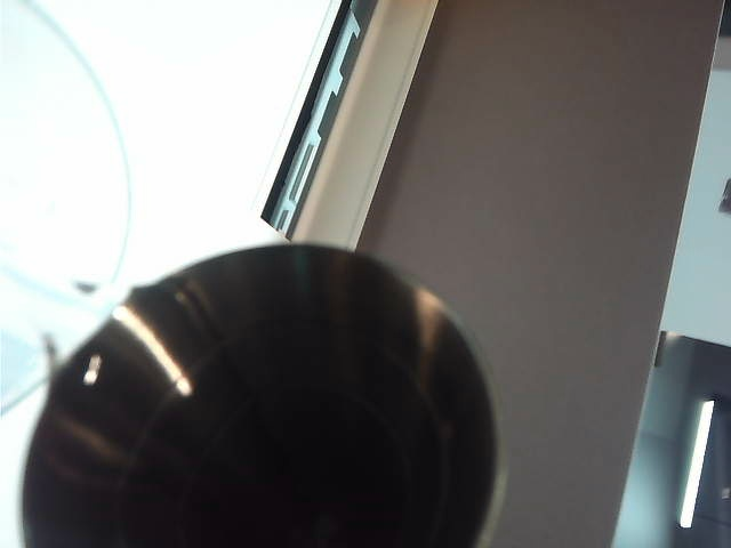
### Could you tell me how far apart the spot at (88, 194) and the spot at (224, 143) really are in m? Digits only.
0.123

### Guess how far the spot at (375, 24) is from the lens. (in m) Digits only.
0.597

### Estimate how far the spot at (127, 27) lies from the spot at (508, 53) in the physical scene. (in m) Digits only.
0.409

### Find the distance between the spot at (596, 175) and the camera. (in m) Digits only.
0.512

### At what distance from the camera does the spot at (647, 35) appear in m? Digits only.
0.536

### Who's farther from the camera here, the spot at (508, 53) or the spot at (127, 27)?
spot at (508, 53)

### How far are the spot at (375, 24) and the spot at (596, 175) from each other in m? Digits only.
0.300

